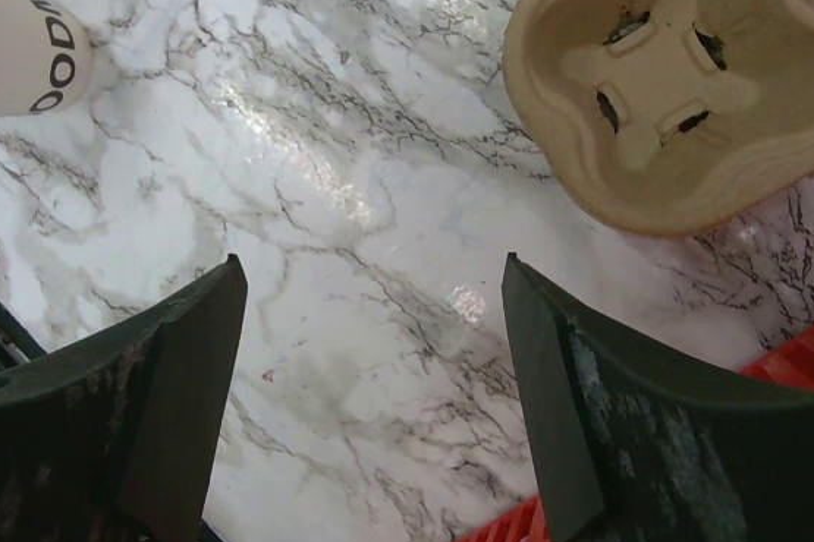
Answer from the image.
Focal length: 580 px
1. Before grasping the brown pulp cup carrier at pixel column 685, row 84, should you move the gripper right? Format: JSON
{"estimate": true}
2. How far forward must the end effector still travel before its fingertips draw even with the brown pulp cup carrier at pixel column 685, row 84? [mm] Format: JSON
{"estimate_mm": 99}
